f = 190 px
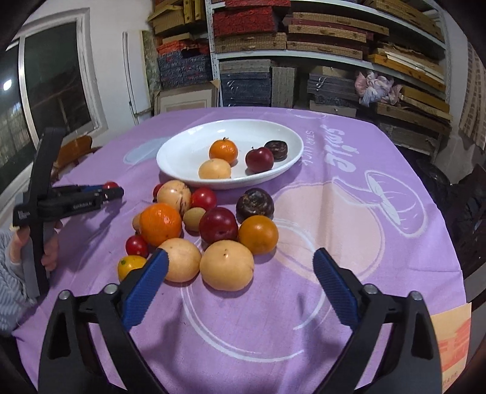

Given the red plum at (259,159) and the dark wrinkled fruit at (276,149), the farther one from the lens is the dark wrinkled fruit.
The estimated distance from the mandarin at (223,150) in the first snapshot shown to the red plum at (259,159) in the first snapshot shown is 6.1 centimeters.
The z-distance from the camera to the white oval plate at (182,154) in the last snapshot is 34.6 centimeters.
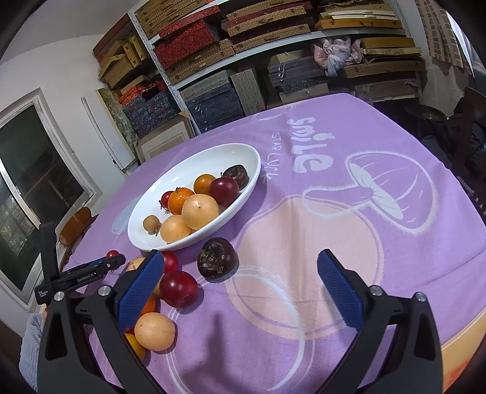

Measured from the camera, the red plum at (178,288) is 15.4 centimeters away.
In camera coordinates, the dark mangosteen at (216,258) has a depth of 18.3 centimeters.
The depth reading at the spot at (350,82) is 89.2 centimeters.
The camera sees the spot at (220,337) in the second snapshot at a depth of 13.3 centimeters.
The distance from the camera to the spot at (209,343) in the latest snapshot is 13.0 centimeters.
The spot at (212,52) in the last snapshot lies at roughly 95.8 centimeters from the camera.
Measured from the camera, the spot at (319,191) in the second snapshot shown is 21.9 centimeters away.
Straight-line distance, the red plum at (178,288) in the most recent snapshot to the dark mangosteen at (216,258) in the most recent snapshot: 5.1 centimeters.
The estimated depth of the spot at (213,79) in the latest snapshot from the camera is 113.9 centimeters.
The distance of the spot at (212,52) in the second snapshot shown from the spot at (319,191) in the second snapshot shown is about 125.6 centimeters.
